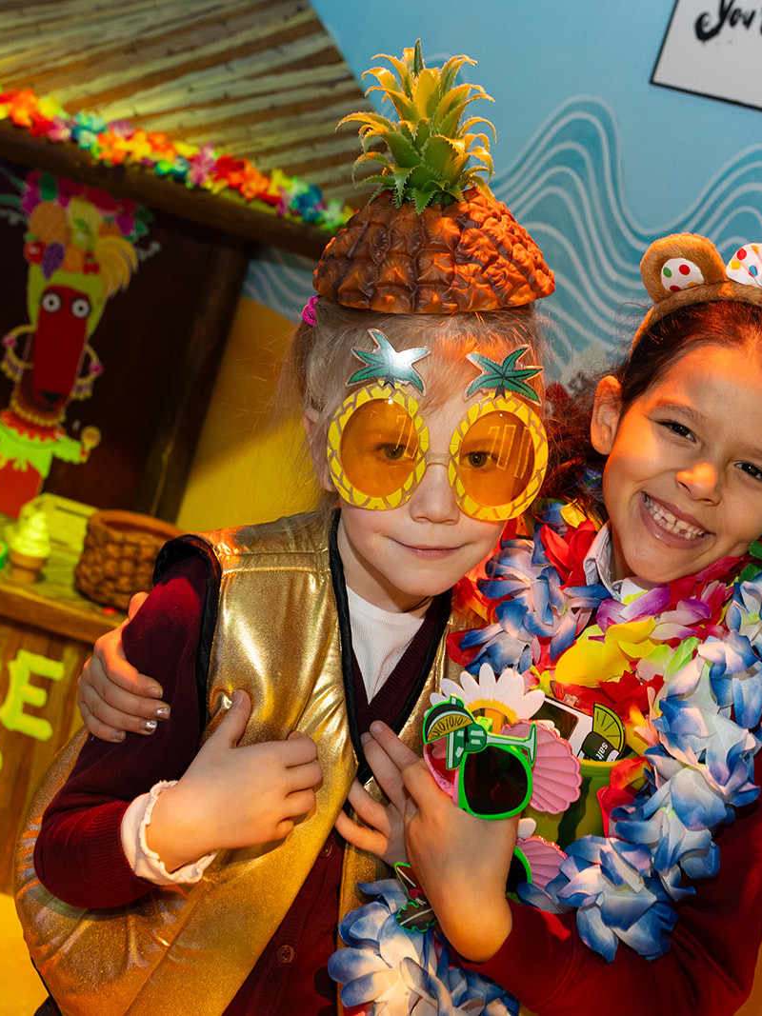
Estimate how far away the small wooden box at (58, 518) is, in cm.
279.9
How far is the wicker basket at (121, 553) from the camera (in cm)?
246.9
